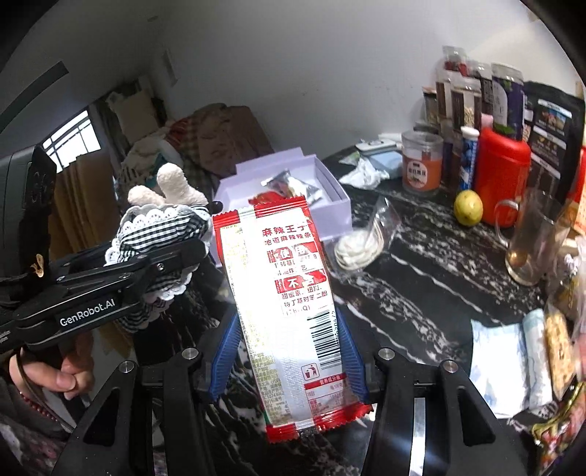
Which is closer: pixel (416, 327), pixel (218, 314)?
pixel (416, 327)
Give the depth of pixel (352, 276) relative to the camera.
0.274 m
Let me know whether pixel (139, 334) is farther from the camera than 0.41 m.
no
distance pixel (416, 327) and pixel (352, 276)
0.104 m
